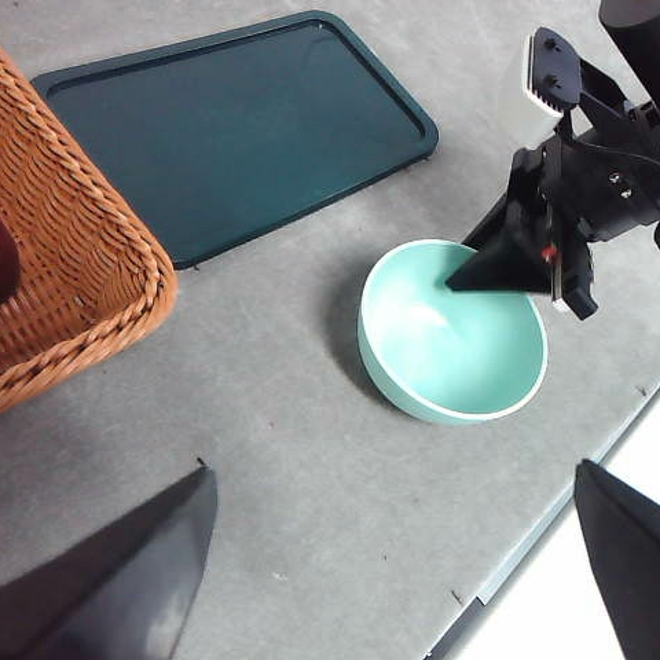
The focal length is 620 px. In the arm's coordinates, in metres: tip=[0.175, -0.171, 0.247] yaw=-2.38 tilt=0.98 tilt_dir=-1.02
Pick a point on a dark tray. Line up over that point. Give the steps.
Dark tray: at (230, 134)
Going straight down, the gripper lands at: (259, 642)
Offset right in the image ~ -0.063 m
Offset up in the image ~ 0.320 m
Image right, in the arm's axes = (cos(yaw), sin(yaw)) = (cos(-2.38), sin(-2.38)) = (-0.724, -0.690)
Image up, in the arm's axes = (-sin(yaw), cos(yaw)) = (0.690, -0.724)
Move = offset right * image right + offset up * image up = -0.063 * (-0.724, -0.690) + 0.320 * (0.690, -0.724) = (0.266, -0.188) m
Target = tip + move = (0.175, -0.171) + (0.266, -0.188) = (0.441, -0.359) m
Distance to move = sqrt(0.266**2 + (-0.188)**2) = 0.326 m
Already lined up (within 0.02 m)? 0.326 >= 0.02, so no
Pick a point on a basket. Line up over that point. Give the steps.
Basket: at (99, 281)
Going straight down, the gripper lands at: (259, 642)
Offset right in the image ~ -0.109 m
Offset up in the image ~ 0.164 m
Image right, in the arm's axes = (cos(yaw), sin(yaw)) = (cos(-2.38), sin(-2.38)) = (-0.724, -0.690)
Image up, in the arm's axes = (-sin(yaw), cos(yaw)) = (0.690, -0.724)
Move = offset right * image right + offset up * image up = -0.109 * (-0.724, -0.690) + 0.164 * (0.690, -0.724) = (0.192, -0.044) m
Target = tip + move = (0.175, -0.171) + (0.192, -0.044) = (0.367, -0.215) m
Distance to move = sqrt(0.192**2 + (-0.044)**2) = 0.197 m
Already lined up (within 0.02 m)? 0.197 >= 0.02, so no
